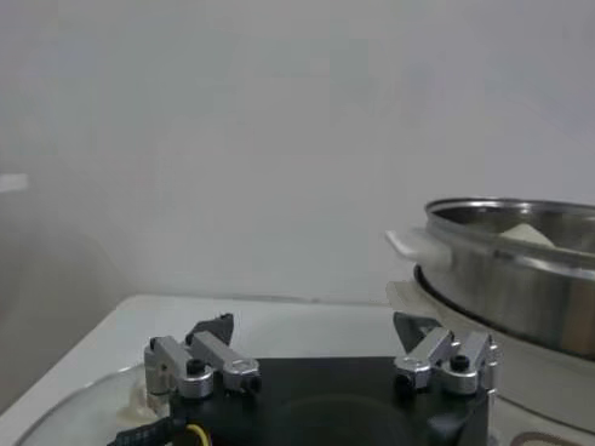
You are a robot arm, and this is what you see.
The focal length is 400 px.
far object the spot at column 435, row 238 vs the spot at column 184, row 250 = The spot at column 184, row 250
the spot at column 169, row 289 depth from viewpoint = 70.6cm
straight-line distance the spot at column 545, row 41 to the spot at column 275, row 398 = 70.3cm
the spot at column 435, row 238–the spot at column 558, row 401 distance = 15.1cm
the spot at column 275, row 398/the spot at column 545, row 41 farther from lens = The spot at column 545, row 41
